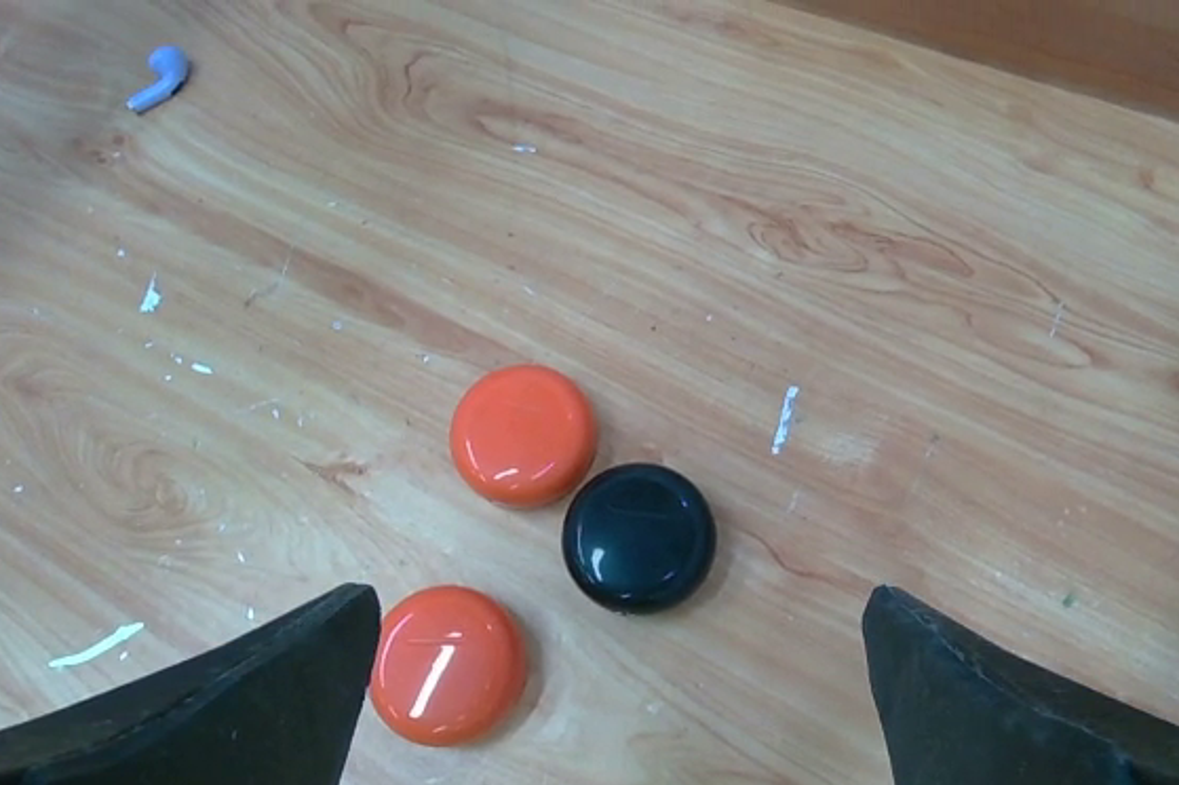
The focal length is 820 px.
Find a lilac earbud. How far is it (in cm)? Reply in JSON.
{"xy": [169, 62], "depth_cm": 34.9}
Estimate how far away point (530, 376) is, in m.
0.276
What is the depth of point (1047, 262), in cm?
29.4
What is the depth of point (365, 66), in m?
0.350
